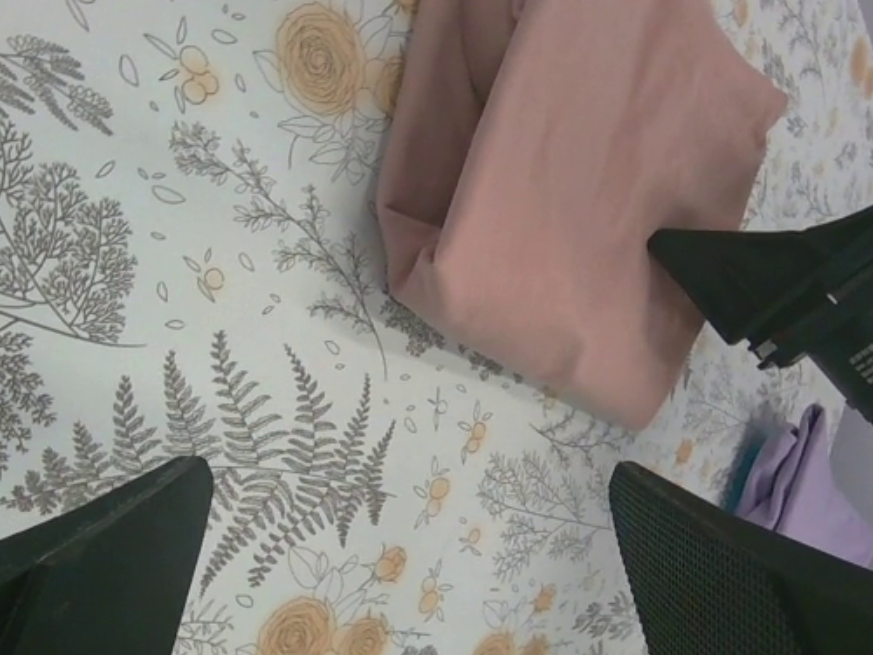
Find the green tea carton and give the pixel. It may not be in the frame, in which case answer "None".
None
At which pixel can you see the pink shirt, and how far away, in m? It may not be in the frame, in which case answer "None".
(564, 177), 0.294 m
